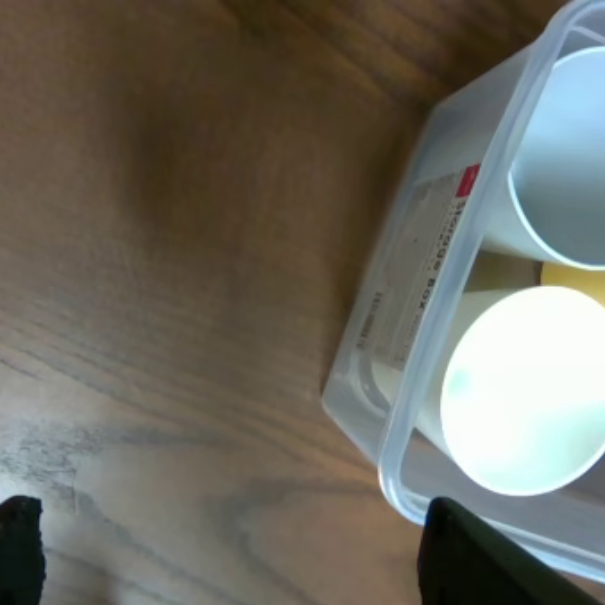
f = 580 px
the container at [419, 233] forward offset from fingertips along the gripper's pointing direction	169 mm.
gripper lateral delta to the container at [419, 233]	Right 85 mm.
